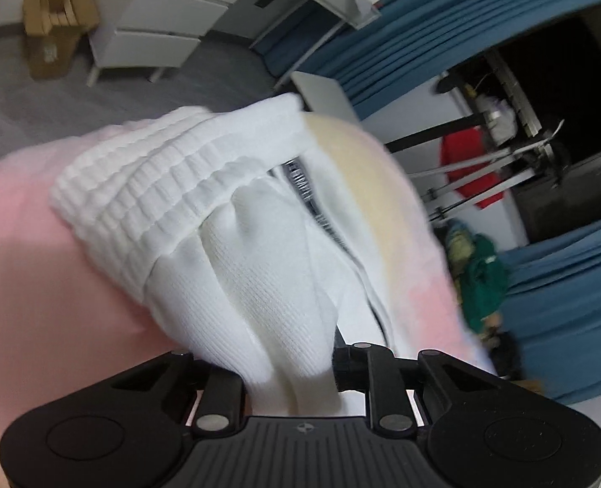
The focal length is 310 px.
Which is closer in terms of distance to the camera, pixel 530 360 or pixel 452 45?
pixel 452 45

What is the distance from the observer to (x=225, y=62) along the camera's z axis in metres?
1.514

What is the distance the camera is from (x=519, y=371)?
1666mm

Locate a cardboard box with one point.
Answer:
(54, 27)

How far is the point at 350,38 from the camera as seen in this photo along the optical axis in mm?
1533

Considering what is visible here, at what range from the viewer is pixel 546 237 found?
1538mm

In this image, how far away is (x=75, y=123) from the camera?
2.577 ft

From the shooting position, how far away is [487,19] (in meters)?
1.147

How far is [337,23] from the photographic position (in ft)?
4.627

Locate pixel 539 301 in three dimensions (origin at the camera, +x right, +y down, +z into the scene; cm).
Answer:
(148.9, 34.6, 149.9)

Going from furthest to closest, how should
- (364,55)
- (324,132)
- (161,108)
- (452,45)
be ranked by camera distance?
(364,55) → (452,45) → (161,108) → (324,132)

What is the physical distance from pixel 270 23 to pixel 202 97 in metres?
0.855

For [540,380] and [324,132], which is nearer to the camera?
[324,132]

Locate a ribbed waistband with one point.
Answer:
(168, 165)

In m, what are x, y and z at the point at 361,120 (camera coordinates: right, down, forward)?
(0.365, -0.745, 1.749)

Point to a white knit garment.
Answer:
(227, 233)

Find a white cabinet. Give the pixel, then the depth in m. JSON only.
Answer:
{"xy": [155, 19], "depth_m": 0.719}

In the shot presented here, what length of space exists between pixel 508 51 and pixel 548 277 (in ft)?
4.768

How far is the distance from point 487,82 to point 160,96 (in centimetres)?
210.9

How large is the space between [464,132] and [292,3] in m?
1.295

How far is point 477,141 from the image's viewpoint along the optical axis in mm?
1159
